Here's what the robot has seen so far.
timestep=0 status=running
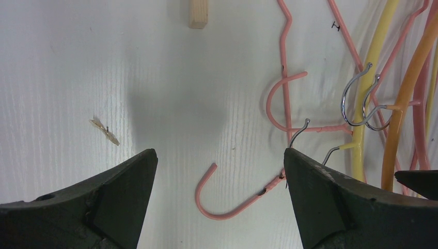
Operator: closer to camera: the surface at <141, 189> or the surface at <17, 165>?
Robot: surface at <141, 189>
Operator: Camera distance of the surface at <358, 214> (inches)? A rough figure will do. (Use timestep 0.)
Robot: 3
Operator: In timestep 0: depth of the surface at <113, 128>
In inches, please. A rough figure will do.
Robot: 8
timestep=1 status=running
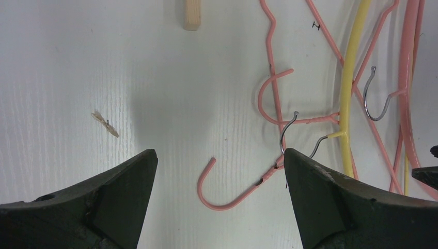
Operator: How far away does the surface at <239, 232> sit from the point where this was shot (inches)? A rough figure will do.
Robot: 10
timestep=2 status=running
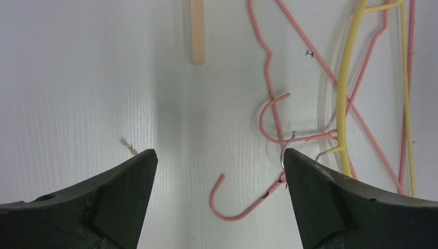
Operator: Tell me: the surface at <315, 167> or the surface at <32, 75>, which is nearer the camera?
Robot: surface at <315, 167>
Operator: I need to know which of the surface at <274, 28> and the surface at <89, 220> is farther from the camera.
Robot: surface at <274, 28>
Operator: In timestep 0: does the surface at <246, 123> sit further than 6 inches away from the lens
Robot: Yes
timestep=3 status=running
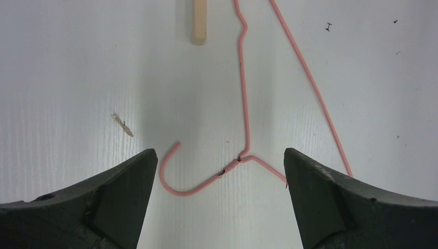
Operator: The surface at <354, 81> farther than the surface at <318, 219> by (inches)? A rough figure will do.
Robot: 8
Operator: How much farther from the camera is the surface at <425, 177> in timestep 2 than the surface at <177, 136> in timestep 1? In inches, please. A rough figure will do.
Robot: 4
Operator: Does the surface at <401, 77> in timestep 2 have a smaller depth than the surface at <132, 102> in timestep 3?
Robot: No
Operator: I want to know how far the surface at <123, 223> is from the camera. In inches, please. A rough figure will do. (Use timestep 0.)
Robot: 4
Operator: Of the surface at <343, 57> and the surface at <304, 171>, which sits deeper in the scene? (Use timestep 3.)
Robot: surface at <343, 57>
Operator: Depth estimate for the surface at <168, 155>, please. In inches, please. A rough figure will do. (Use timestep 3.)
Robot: 10
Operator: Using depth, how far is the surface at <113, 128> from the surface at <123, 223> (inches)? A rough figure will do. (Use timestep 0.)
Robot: 4
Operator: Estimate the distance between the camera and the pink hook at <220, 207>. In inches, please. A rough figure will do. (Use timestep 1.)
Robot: 10
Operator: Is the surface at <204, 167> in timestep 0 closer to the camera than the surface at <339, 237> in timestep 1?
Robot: No
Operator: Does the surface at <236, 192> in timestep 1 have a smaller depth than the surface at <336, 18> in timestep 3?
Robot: Yes
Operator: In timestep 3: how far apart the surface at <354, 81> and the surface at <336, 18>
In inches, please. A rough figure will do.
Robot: 3
